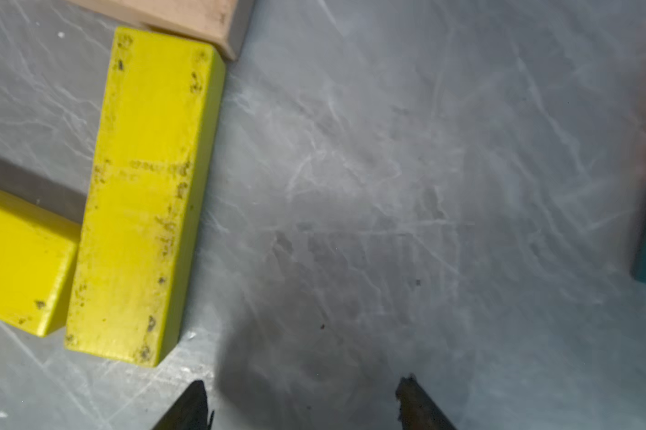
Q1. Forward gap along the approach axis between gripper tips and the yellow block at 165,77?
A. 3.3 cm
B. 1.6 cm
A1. A.

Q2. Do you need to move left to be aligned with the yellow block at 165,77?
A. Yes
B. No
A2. A.

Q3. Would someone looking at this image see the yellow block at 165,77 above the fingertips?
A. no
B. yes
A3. B.

